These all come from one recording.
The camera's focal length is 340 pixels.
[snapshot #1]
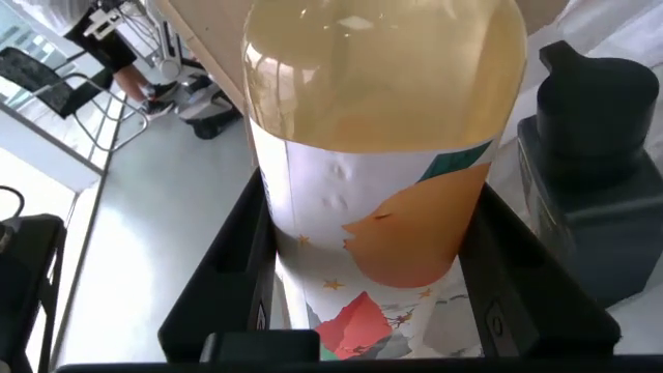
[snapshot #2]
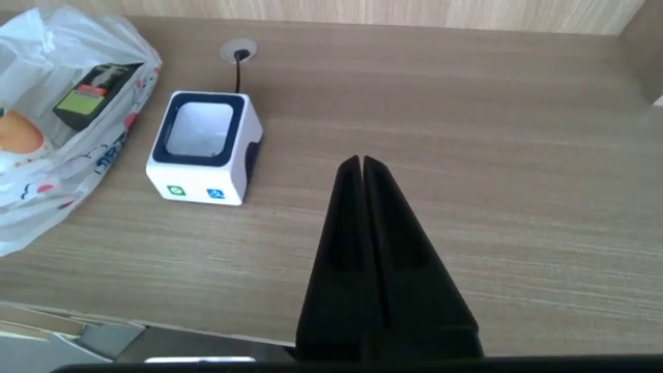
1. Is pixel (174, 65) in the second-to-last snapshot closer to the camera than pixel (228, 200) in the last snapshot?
nope
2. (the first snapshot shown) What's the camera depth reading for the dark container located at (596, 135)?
approximately 0.11 metres
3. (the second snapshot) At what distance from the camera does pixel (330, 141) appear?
approximately 0.43 metres
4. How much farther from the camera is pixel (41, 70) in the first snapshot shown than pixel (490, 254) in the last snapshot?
2.00 metres
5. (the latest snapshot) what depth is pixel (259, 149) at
approximately 0.43 metres
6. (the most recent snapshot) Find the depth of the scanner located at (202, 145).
approximately 0.36 metres
